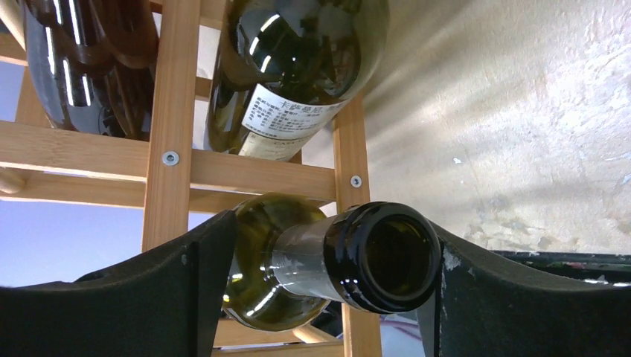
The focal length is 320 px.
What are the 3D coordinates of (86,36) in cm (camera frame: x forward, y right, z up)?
(14.5, -10.7, 6.7)

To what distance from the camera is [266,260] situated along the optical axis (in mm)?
141

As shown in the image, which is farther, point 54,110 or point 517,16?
point 54,110

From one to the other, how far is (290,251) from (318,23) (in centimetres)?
8.7

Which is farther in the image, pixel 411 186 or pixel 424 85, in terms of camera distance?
pixel 411 186

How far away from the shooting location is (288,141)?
7.30 inches

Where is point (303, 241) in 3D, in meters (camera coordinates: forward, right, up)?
(0.113, -0.006, -0.020)

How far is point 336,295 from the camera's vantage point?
9.4 cm

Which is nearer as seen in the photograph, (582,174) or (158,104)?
(158,104)

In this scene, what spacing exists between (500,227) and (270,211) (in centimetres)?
20.2

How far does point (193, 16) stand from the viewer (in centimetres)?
17.7

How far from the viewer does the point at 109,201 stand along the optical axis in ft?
0.822

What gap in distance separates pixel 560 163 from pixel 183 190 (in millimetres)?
217

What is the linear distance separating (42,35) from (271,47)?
0.109m

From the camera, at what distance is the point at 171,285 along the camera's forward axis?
0.083 meters

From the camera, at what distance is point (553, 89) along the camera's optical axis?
0.170 metres

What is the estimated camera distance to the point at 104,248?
645mm

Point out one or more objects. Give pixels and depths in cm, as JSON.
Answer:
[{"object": "light wooden lattice", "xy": [171, 111], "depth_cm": 16.7}]
